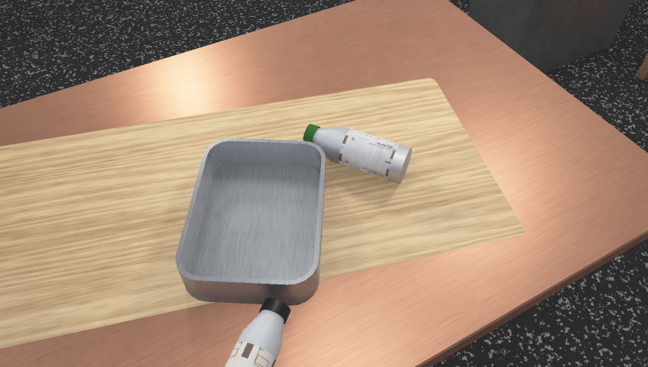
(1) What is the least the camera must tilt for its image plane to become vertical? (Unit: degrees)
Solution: 50°
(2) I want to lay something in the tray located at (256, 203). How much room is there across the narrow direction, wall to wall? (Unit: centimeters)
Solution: 14.3 cm
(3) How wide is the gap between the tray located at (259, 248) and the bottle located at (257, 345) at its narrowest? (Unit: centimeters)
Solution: 0.7 cm
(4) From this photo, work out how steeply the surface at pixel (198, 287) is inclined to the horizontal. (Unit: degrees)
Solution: 90°
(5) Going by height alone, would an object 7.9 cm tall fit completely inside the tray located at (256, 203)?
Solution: nope
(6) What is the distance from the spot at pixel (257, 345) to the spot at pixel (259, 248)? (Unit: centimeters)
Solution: 14.0 cm
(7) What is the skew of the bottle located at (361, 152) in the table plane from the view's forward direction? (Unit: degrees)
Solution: 66°
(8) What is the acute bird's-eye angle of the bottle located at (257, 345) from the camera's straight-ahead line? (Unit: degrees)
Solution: 20°
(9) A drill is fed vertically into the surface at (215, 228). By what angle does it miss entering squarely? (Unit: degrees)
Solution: 0°
